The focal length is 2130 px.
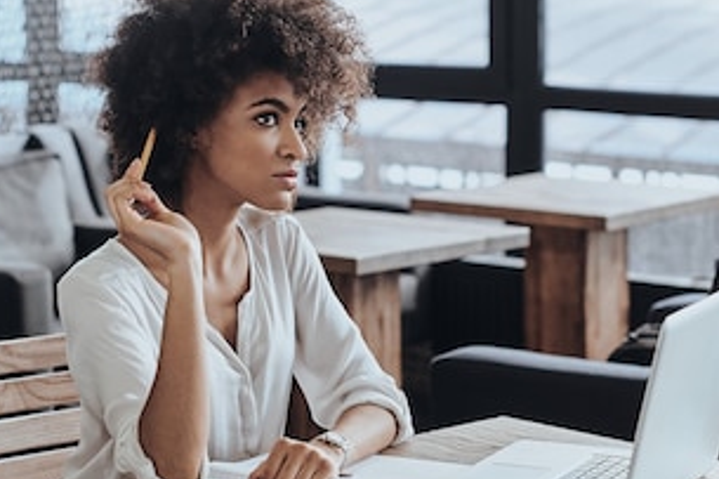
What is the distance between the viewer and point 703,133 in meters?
5.98

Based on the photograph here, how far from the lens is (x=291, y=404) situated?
2.93 m

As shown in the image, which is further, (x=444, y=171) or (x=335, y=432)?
(x=444, y=171)

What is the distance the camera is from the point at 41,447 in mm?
2877

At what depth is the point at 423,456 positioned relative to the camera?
2637 mm

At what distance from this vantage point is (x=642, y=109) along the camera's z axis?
20.0 ft

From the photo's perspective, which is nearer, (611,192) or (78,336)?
(78,336)

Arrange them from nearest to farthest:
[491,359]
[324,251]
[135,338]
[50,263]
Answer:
[135,338]
[491,359]
[324,251]
[50,263]

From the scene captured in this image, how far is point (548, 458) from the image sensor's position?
8.38 ft

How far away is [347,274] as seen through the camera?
4824 millimetres

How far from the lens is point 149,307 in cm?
259

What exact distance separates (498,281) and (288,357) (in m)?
3.14

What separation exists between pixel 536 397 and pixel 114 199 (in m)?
1.59

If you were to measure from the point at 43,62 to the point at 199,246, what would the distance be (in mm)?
4621

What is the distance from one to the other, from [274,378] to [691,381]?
71cm

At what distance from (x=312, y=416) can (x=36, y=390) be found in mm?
366

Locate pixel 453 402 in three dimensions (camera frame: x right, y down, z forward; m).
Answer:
(0.18, 0.32, 4.14)

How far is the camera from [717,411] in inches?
95.7

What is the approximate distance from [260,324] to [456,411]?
1468mm

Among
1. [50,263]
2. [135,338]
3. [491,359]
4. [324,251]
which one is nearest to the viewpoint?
[135,338]

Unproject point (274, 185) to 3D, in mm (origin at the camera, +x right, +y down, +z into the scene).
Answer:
(-106, -68, 2685)

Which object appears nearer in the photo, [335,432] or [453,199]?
[335,432]

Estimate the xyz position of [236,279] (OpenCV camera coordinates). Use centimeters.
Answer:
(-16, 5, 276)
